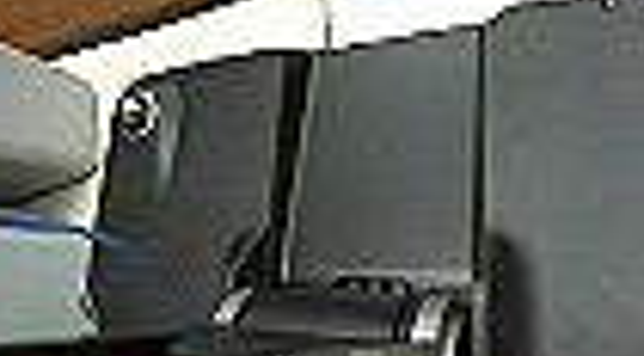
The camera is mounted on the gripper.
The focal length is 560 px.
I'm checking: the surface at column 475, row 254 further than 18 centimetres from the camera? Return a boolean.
true
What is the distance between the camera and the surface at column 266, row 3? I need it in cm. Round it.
about 89 centimetres
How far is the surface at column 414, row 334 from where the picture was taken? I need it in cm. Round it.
about 33 centimetres
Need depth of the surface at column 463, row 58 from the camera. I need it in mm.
about 488 millimetres
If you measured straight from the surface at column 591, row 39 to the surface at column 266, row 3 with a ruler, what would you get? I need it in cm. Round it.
about 58 centimetres
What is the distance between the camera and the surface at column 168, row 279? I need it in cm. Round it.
about 54 centimetres
